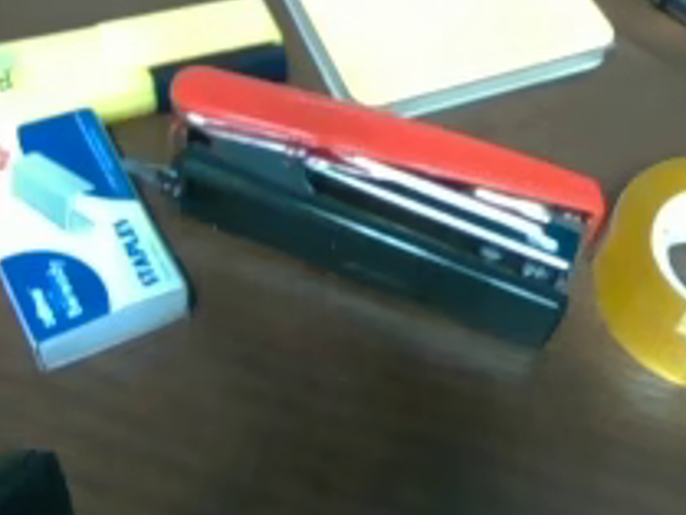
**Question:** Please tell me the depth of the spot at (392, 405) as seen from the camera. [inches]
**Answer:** 9.3 in

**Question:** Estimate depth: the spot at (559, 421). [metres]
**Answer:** 0.238 m

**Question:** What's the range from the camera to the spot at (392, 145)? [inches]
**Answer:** 9.8 in

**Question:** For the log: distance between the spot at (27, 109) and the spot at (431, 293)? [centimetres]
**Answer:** 9.8 cm

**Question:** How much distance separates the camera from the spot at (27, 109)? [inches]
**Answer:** 9.9 in

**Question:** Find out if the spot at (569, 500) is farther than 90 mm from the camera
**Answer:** yes

